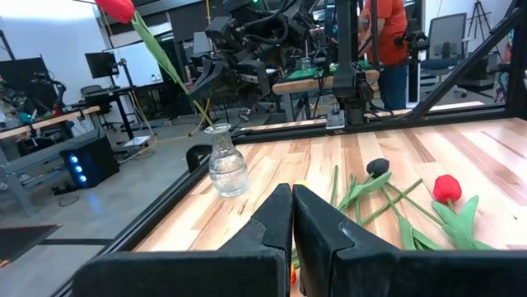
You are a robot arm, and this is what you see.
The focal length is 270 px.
Operator: The thin green stem seen at (x=436, y=219) - up or down from the gripper axis in the wrist image?
Robot: That's a move down.
Operator: Measure how far the broad green leaf seen at (x=429, y=244) sits above or below the gripper's centerline in the wrist view. Answer in centimeters.
Robot: 14.1 centimeters down in the tool frame.
Operator: Is the gap between the fingertips and the flower seen at (x=447, y=188) smaller than 64 centimeters?
Robot: Yes.
Operator: how far left-right is the broad green leaf seen at (x=429, y=244) relative to the hand
Answer in centimeters.
Robot: 16.9 centimeters to the right or so.
Operator: Tell me if the thin green stem seen at (x=436, y=219) is further right than the fingers.
Robot: Yes.
